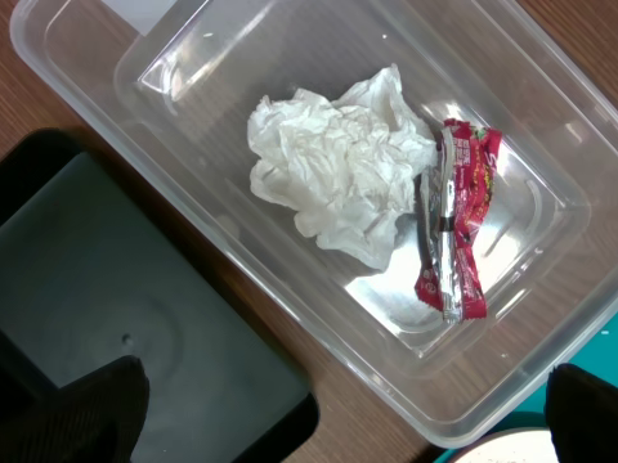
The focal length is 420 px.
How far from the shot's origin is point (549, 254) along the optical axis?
29.9 cm

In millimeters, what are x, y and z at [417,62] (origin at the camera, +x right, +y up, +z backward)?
(79, 122, -295)

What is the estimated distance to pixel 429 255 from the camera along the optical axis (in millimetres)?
284

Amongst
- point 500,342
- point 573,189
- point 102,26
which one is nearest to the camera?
point 102,26

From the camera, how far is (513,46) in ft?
0.703

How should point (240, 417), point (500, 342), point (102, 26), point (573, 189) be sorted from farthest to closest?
1. point (240, 417)
2. point (500, 342)
3. point (573, 189)
4. point (102, 26)

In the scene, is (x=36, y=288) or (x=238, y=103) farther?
(x=36, y=288)

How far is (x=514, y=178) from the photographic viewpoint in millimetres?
296

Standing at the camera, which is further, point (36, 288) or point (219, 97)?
point (36, 288)

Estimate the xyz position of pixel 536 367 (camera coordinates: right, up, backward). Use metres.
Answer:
(0.121, -0.073, -0.211)

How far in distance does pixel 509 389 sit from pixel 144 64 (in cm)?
31.3

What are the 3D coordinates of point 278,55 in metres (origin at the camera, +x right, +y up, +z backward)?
(-0.021, 0.126, -0.303)

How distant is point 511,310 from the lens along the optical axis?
306 mm

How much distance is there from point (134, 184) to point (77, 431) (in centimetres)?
27.1

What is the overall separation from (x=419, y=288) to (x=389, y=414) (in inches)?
4.19

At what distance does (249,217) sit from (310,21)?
0.148m

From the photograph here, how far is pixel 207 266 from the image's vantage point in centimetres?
32.4

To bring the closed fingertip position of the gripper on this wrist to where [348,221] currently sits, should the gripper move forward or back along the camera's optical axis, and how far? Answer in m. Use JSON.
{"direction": "forward", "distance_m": 0.177}

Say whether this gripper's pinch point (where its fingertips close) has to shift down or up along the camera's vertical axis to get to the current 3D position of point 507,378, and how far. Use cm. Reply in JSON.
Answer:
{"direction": "down", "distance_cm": 4.9}

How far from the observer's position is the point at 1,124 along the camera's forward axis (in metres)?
0.328

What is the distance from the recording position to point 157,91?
310 mm

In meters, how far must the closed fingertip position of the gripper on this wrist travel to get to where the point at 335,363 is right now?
0.237

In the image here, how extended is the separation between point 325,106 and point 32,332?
278 mm

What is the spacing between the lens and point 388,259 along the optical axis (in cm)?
28.9

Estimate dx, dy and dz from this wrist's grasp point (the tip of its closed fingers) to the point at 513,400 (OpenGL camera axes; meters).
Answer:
(0.098, -0.054, -0.113)

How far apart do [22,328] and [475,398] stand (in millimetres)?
352

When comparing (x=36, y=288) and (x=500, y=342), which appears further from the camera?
(x=36, y=288)
